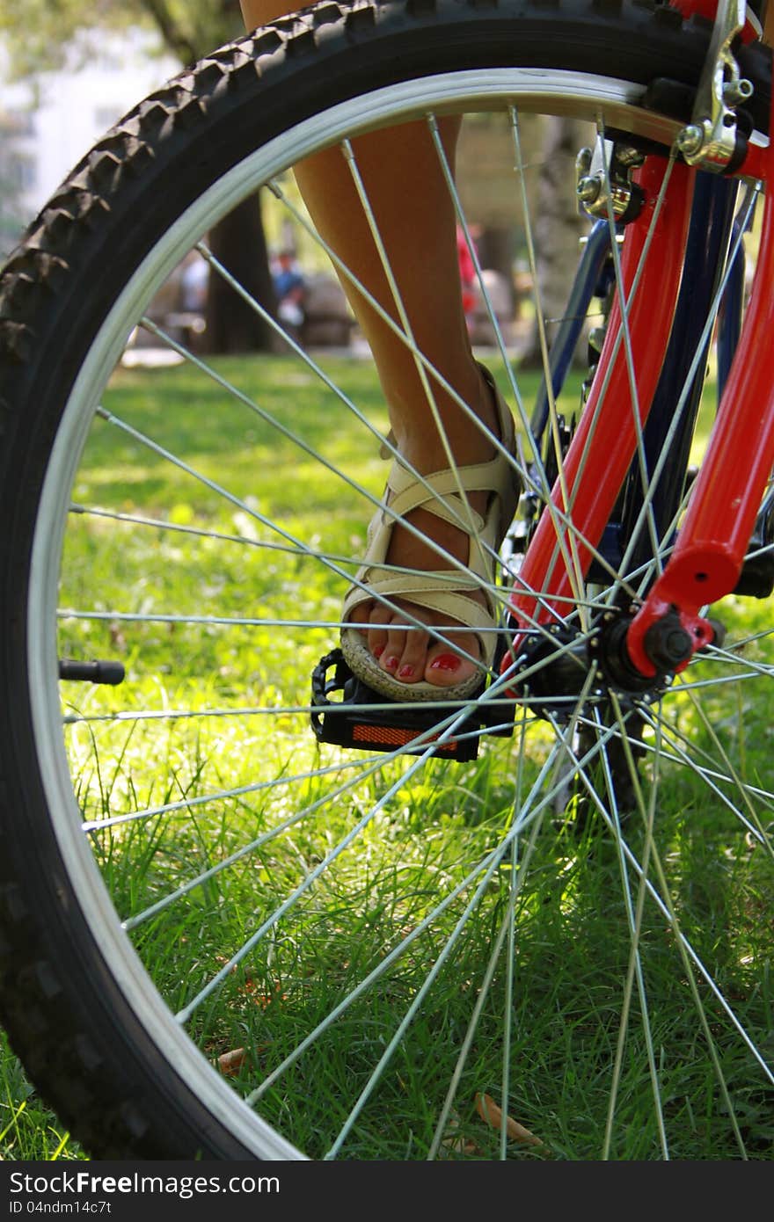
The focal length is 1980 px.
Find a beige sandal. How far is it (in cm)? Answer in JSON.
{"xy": [439, 579], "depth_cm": 102.7}
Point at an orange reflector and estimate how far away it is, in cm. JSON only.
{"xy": [395, 737], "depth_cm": 105.5}
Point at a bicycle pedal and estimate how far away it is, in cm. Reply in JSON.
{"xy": [400, 724], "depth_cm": 104.9}
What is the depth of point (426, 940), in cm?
113.2
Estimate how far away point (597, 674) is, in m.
0.95
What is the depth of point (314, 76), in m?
0.86
